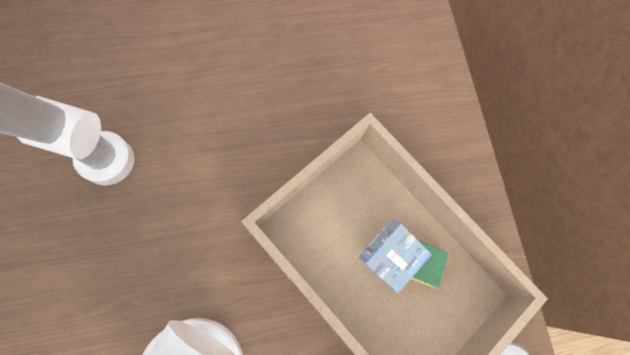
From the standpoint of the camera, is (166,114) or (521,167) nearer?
(166,114)

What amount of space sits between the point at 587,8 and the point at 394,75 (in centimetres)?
42.5

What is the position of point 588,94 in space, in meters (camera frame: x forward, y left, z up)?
(0.794, -0.565, 0.172)

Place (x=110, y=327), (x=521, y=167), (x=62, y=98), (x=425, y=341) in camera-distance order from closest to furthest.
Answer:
(x=110, y=327)
(x=425, y=341)
(x=62, y=98)
(x=521, y=167)

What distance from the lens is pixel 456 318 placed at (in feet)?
2.010

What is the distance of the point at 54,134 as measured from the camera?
440mm

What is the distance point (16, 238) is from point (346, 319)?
516mm

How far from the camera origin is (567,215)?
0.900m

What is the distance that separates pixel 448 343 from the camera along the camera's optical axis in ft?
1.975

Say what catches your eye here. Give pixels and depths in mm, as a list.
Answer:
- box [395,255]: 565 mm

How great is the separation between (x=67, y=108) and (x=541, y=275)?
1.110 m

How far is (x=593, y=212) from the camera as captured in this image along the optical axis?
32.47 inches

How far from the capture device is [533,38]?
0.919m

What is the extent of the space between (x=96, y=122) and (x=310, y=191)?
1.060 feet

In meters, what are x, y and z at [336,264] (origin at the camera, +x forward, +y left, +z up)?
(0.614, -0.034, -0.139)

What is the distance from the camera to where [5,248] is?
57.4cm

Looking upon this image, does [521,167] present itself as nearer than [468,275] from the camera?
No

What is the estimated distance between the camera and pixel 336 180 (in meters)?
0.648
